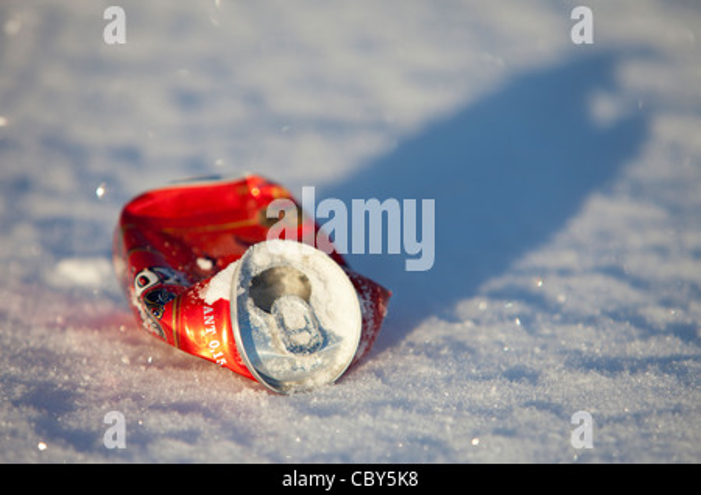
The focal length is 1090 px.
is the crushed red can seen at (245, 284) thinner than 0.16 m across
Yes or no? yes
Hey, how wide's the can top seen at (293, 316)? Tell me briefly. 0.05 m, roughly.
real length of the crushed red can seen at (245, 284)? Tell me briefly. close to 0.10 m
